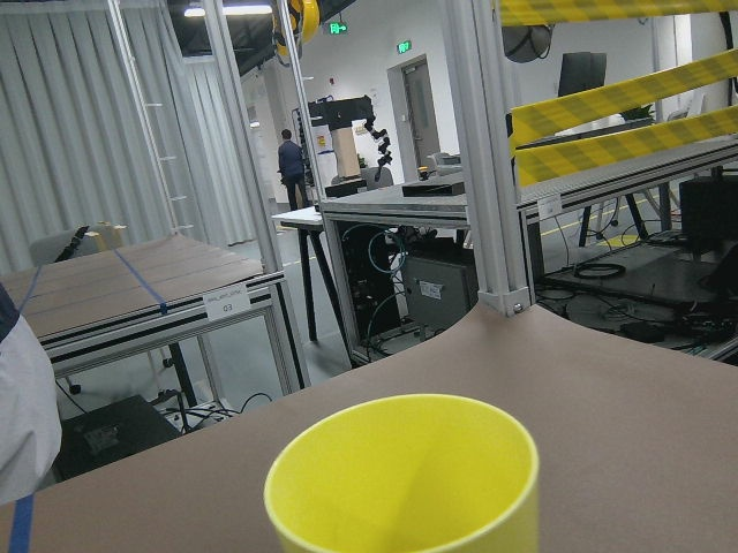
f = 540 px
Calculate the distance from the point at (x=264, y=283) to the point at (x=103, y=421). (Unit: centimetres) About 97.4 cm apart.
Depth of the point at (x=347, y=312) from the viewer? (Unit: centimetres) The camera is 254.8 cm from the point at (x=347, y=312).
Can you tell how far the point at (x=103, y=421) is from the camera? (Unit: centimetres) I'd estimate 165.0 cm.
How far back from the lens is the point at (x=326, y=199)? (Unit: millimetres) Roughly 2362 mm.
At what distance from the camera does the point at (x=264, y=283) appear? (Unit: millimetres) The point at (x=264, y=283) sits about 1033 mm away.
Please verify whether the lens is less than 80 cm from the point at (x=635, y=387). yes
